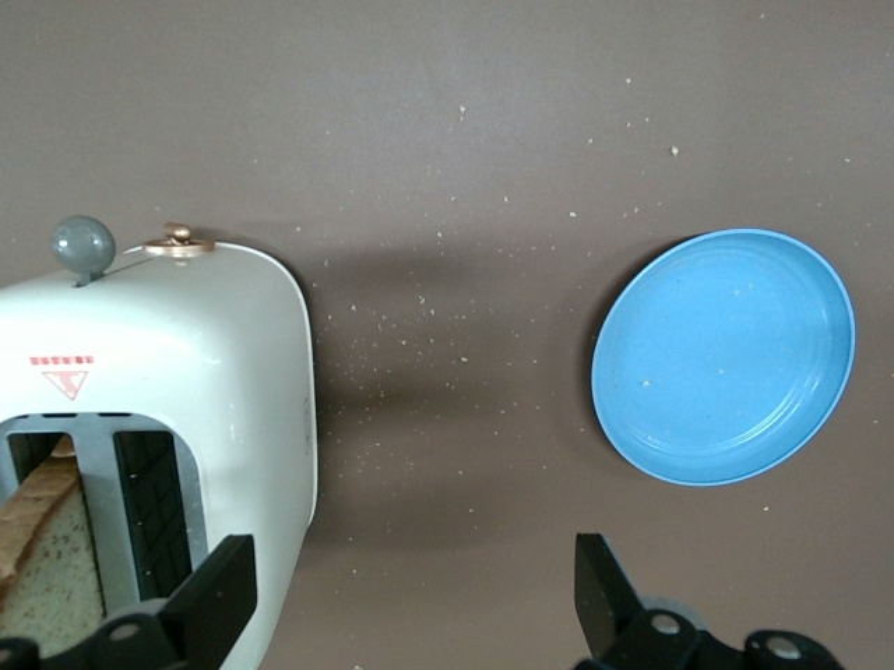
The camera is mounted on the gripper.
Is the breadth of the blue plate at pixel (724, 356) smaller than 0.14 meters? No.
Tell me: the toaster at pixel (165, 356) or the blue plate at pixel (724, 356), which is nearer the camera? The toaster.
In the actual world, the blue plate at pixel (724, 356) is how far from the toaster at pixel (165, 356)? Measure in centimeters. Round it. About 37 centimeters.
